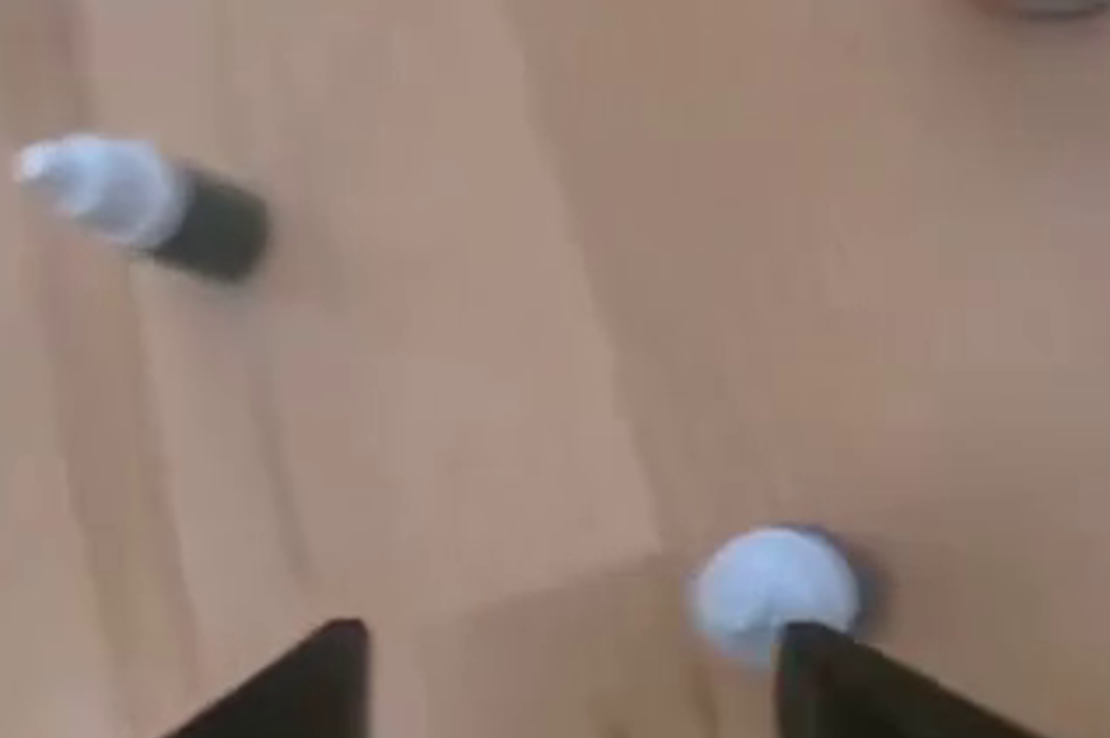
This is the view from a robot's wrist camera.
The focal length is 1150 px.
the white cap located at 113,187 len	25 millimeters
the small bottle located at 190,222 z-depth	202 millimeters
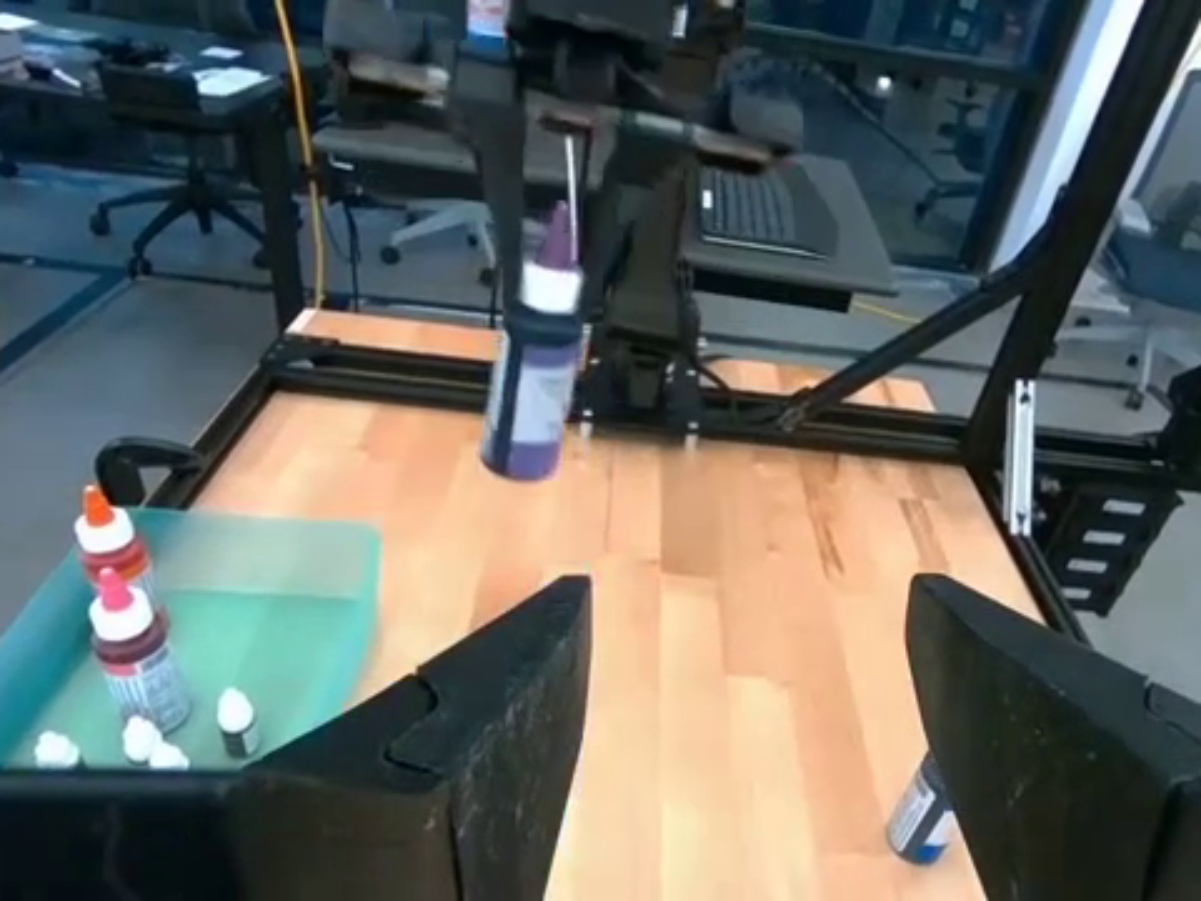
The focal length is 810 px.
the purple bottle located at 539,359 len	117 millimeters
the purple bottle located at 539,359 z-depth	337 millimeters
